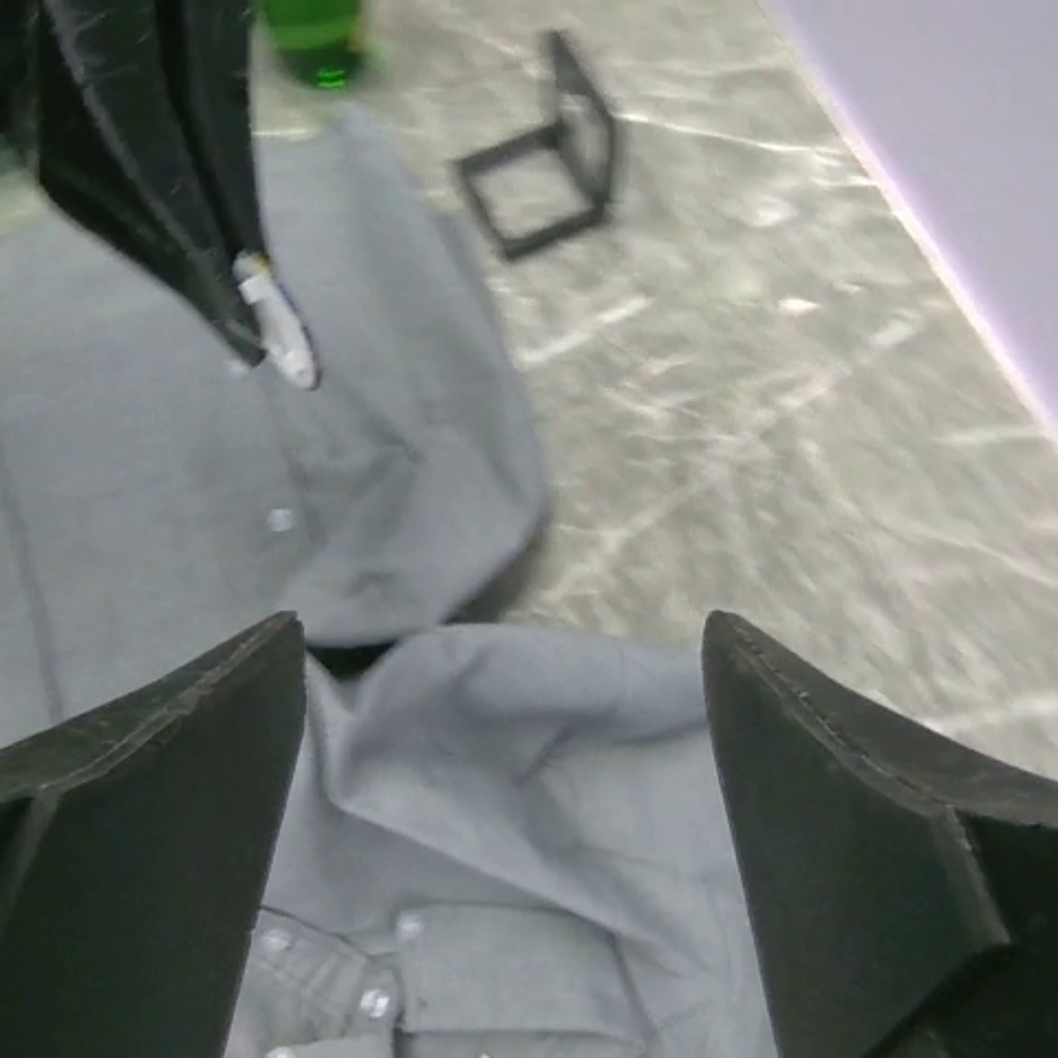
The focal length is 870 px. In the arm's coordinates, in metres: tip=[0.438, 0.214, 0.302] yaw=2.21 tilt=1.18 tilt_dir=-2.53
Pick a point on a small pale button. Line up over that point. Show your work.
Small pale button: pixel (375, 1001)
Where the gripper would land: (497, 728)
Offset right in the picture ≈ -0.052 m
Offset up in the picture ≈ -0.115 m
Picture right, in the arm's axes = (cos(yaw), sin(yaw)) = (cos(2.21), sin(2.21)) = (-0.597, 0.803)
Picture up, in the arm's axes = (-sin(yaw), cos(yaw)) = (-0.803, -0.597)
Move = offset right × picture right + offset up × picture up = -0.052 × (-0.597, 0.803) + (-0.115) × (-0.803, -0.597) = (0.123, 0.027) m
Target = tip + move = (0.438, 0.214) + (0.123, 0.027) = (0.561, 0.241) m
Distance to move = √(0.123² + 0.027²) = 0.126 m
Lined up before the move (within 0.02 m)? 0.126 ≥ 0.02, so no
